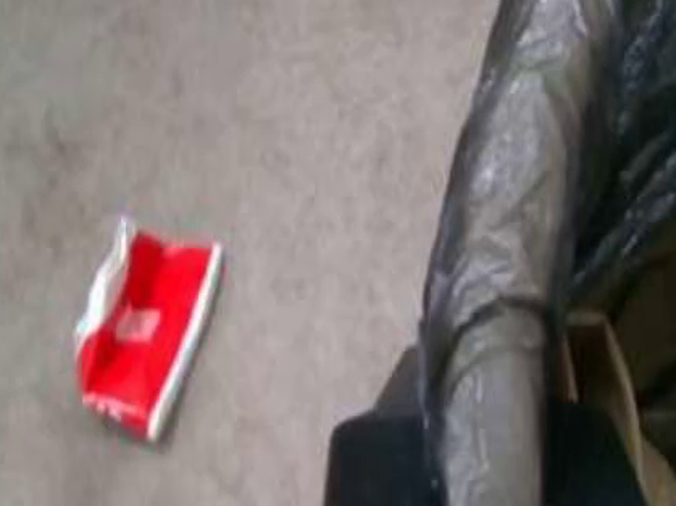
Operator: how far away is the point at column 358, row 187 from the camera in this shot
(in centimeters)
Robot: Around 73.2 centimeters
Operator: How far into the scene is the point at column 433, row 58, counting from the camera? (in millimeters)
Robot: Around 835 millimeters
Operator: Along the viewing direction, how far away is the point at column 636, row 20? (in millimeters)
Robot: Around 147 millimeters
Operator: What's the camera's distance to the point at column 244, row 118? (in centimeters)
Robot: Around 80.3 centimeters
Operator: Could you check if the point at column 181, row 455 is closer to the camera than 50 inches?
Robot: Yep
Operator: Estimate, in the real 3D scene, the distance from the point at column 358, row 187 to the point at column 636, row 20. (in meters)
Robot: Around 0.586 meters
